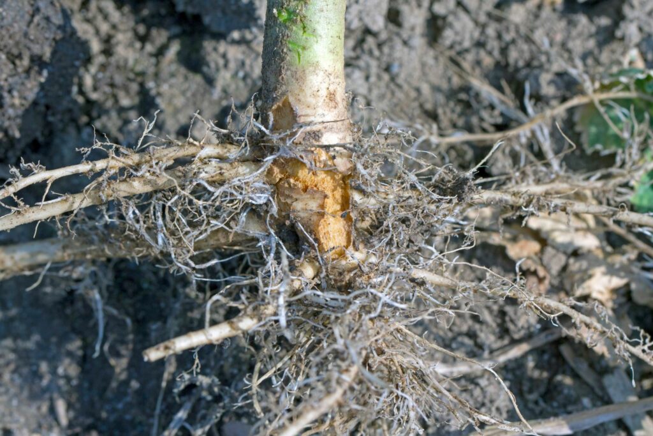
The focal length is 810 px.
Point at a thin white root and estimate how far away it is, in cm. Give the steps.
Position in the image: (203, 337)
Edges: (143, 357), (268, 312)
Apparent size = √((268 - 143)² + (357 - 312)²) = 133 px
Physical size ≈ 2.8 cm
Distance = focal length × physical size / apparent size = 810 × 2.8 / 133 = 17.1 cm
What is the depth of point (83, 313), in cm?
23.9
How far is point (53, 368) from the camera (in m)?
0.23
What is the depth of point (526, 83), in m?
0.24
